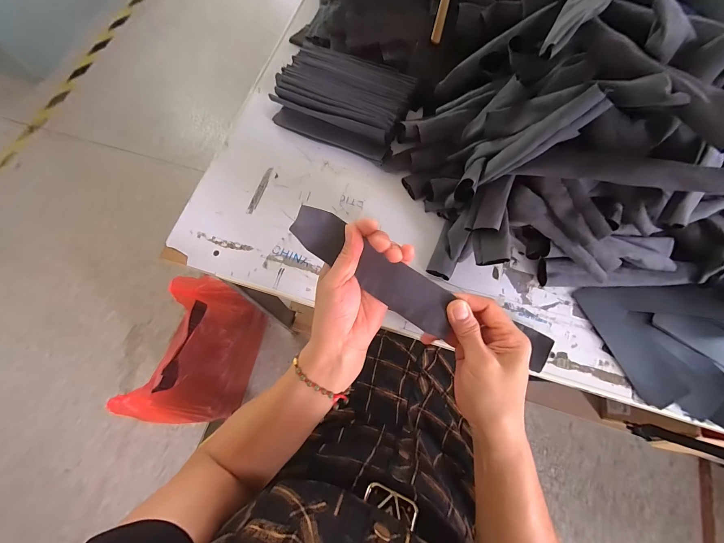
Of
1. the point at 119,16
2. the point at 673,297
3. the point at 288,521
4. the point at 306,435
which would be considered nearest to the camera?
the point at 288,521

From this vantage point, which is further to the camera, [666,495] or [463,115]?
[666,495]

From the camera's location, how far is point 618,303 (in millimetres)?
414

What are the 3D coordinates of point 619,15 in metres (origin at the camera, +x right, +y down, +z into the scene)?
(0.245, -0.243, 0.295)

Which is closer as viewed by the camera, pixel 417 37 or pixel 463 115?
pixel 463 115

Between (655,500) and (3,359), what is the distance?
2269 mm

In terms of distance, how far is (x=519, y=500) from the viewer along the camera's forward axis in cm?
27.0

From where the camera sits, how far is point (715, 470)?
1016 mm

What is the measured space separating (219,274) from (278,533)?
293mm

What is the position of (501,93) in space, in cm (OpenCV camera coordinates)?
(16.3, -20.8, 36.2)

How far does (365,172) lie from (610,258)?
32.3cm

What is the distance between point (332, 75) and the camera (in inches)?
18.57

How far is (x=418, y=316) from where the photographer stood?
0.293m

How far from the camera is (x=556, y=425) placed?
1.050m

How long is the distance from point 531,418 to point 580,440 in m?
0.189

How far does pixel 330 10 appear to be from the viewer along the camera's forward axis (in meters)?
0.505

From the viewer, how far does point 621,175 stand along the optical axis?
0.303 m

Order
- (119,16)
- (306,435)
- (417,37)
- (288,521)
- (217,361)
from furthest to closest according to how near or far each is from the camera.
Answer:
(119,16) > (217,361) > (417,37) > (306,435) > (288,521)

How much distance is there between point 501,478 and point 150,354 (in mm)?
1234

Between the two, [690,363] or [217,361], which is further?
[217,361]

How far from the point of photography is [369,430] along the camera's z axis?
0.485 metres

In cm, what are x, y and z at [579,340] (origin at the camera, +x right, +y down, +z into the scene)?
(27.3, 8.7, 39.0)

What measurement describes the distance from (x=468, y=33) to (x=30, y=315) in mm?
1603
